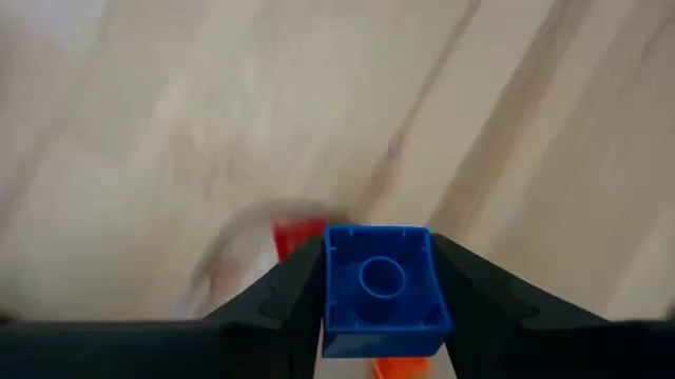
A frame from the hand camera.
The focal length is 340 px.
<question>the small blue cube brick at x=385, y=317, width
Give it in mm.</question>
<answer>29 millimetres</answer>
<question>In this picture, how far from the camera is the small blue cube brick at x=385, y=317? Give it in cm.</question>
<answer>9 centimetres</answer>
